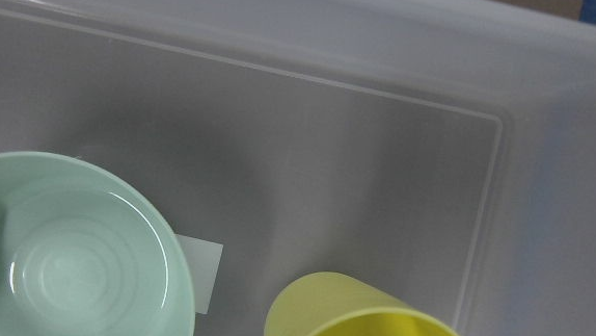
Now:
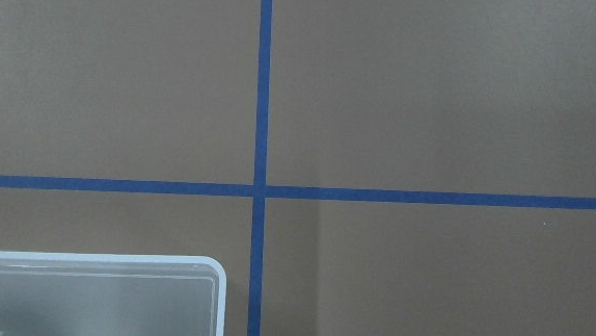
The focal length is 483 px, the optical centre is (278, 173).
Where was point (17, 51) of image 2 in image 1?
out of view
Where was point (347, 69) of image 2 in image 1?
out of view
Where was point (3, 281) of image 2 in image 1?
[161, 62]
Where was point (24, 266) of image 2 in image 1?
[199, 43]
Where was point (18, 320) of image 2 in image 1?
[181, 132]
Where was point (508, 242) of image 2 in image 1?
out of view
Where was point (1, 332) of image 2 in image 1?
[153, 146]
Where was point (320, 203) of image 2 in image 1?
out of view
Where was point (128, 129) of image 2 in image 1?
out of view
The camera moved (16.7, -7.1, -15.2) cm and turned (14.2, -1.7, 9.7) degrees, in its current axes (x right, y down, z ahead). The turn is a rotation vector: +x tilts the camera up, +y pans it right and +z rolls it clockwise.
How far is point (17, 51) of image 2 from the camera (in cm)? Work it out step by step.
Match in image 1: out of view, so can't triangulate
Depth by eye ≈ 41.4 cm
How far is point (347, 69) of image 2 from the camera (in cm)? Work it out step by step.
Match in image 1: out of view, so can't triangulate
Depth by eye ≈ 42.4 cm
